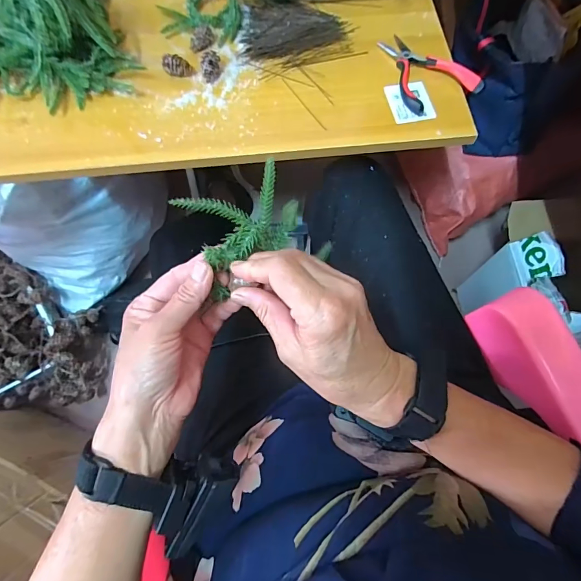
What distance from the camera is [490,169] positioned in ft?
2.56

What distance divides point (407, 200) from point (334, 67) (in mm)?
573

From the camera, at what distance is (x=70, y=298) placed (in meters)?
0.84

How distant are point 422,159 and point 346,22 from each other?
412mm

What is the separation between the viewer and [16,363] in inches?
28.13

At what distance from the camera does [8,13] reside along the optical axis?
419mm

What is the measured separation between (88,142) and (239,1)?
0.29 metres

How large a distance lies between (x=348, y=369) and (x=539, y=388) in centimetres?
24.0

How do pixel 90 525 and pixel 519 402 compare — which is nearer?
pixel 90 525

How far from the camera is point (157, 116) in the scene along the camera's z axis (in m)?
0.45

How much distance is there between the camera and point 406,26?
1.620 feet

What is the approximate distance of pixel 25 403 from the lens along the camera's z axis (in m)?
0.76

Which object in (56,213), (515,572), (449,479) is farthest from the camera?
(56,213)

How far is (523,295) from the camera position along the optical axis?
364 millimetres

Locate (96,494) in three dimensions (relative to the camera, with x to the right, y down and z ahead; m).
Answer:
(-0.124, 0.130, 0.238)

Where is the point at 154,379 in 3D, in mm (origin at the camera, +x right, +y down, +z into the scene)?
(-89, 58, 244)

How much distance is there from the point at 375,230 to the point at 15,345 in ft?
2.29

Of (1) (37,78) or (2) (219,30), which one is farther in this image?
(2) (219,30)

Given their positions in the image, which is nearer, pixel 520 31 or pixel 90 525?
pixel 90 525

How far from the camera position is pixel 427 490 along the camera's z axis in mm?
253

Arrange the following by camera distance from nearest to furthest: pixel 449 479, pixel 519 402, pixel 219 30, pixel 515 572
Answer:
pixel 515 572 < pixel 449 479 < pixel 519 402 < pixel 219 30

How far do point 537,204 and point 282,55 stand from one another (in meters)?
0.52

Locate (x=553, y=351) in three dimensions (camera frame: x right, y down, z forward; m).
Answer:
(0.250, 0.058, 0.353)
